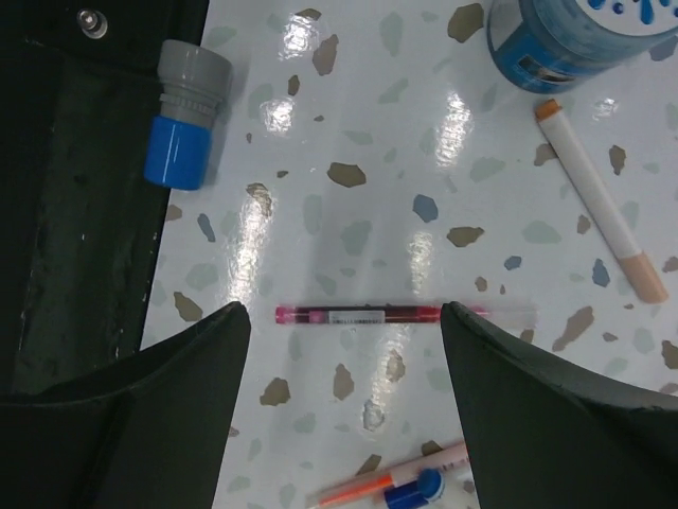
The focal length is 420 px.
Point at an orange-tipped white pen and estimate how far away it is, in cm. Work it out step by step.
Location: (599, 202)
Edges: (541, 103), (658, 303)
Span in pixels = sqrt((658 - 541)^2 + (303 - 103)^2) = 232 px
True span: about 12.4 cm
Depth = focal length * true span / span in pixels = 420 * 12.4 / 232 = 22.4 cm
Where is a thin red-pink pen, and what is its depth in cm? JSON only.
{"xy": [360, 314], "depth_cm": 22.5}
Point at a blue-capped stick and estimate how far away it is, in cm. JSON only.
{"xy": [185, 117], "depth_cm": 19.5}
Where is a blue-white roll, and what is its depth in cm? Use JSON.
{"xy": [572, 37], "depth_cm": 15.6}
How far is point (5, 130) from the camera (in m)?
0.21
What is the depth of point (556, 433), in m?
0.07
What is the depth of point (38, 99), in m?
0.21
